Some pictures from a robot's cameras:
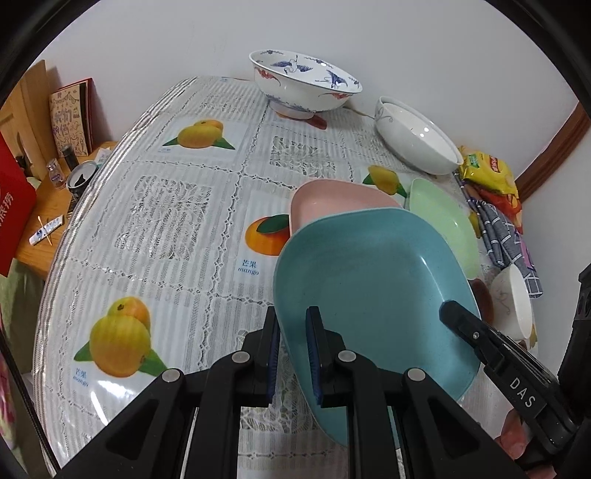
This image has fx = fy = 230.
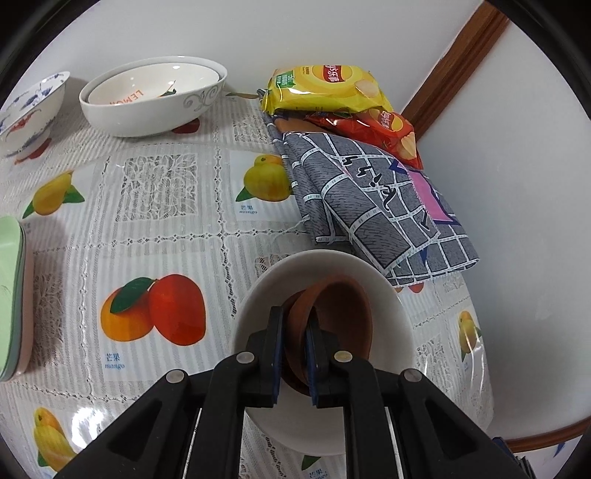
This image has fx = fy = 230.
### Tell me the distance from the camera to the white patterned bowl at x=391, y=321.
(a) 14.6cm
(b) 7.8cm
a

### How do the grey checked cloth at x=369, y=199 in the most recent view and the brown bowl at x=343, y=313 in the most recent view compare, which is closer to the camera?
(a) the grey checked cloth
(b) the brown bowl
b

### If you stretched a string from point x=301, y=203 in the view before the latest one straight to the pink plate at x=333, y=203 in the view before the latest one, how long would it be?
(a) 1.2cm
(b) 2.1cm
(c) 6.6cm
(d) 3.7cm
d

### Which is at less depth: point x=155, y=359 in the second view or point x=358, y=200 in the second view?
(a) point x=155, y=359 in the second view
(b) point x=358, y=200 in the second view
a

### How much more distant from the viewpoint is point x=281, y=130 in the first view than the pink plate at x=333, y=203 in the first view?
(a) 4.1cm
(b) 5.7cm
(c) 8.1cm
b

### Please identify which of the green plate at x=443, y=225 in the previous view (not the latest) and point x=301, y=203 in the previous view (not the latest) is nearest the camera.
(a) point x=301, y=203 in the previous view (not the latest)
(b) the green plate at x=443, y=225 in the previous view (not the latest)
a

